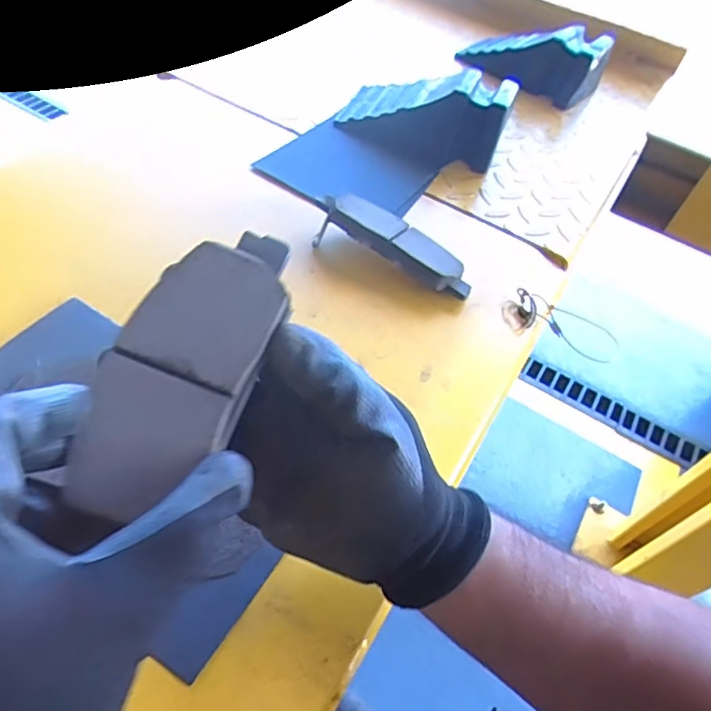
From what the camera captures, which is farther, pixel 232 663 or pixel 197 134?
pixel 197 134

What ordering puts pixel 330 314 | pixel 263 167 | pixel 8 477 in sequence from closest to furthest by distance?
pixel 8 477 → pixel 330 314 → pixel 263 167

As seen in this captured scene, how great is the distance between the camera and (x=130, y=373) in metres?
0.218

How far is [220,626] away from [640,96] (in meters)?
0.839

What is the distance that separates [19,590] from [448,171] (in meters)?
0.527

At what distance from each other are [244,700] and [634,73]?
0.946m

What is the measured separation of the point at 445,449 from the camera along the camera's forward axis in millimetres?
383

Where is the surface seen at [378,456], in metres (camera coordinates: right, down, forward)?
(0.010, 0.042, 0.232)

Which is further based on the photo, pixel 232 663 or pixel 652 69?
pixel 652 69

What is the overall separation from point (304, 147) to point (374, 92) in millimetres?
127

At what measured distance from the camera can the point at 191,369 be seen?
8.71 inches

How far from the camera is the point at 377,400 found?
0.766 ft

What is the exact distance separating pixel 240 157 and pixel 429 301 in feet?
0.794

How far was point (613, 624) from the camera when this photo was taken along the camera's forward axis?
0.895 feet

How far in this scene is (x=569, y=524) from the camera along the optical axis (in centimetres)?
164.2

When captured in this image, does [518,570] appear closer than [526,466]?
Yes

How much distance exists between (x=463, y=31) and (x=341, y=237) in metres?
0.605

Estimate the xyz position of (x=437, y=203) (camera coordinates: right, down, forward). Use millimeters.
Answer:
(78, -145, 534)

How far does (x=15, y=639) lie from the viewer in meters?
0.147

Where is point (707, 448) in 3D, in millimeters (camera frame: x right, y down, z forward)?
(1136, 299, 1802)

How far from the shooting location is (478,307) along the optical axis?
45.4 centimetres

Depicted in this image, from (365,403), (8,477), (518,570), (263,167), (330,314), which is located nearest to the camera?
(8,477)

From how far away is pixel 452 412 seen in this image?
388 millimetres
